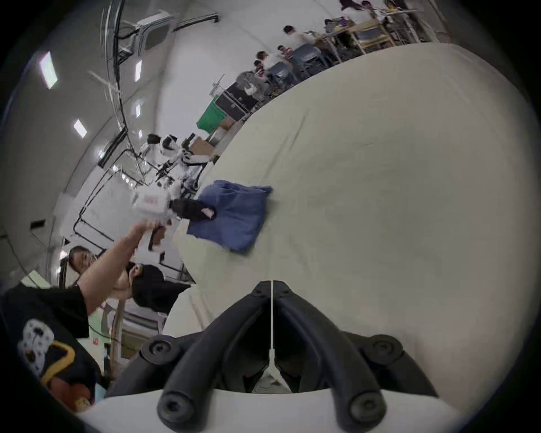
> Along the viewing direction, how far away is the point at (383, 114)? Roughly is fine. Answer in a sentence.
The z-distance from the camera to the point at (383, 114) is 11 inches.
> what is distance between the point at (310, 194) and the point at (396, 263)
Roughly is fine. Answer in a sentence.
The actual distance between the point at (310, 194) and the point at (396, 263) is close to 8 inches.
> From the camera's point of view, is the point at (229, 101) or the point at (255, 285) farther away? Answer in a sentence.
Of the point at (255, 285) and the point at (229, 101), the one sitting further away is the point at (229, 101).
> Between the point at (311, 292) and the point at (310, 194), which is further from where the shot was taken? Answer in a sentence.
Of the point at (310, 194) and the point at (311, 292), the one with the larger depth is the point at (310, 194).
